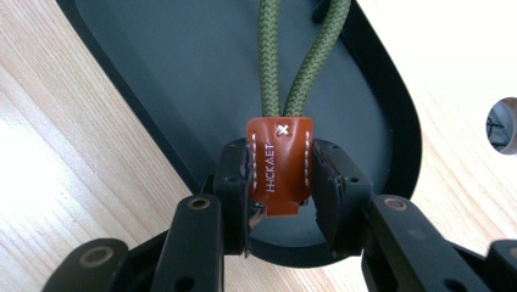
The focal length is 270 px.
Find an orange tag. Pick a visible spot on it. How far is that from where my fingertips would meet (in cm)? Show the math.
Where the fingertips would meet: pixel (279, 161), depth ≈ 11.2 cm
Orange tag: pixel (278, 135), depth ≈ 9.6 cm
Forward = object depth - fingertip depth = 9.6 - 11.2 = -1.6 cm
Right of the fingertips ≈ -0.1 cm
Down from the fingertips ≈ -1.0 cm
Straight-line distance = √(forward² + right² + down²) = √((-1.6)² + (-0.1)² + (-1.0)²) = 1.9 cm
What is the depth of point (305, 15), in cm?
19.5
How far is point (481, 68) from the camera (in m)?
0.22
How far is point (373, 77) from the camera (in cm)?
19.3
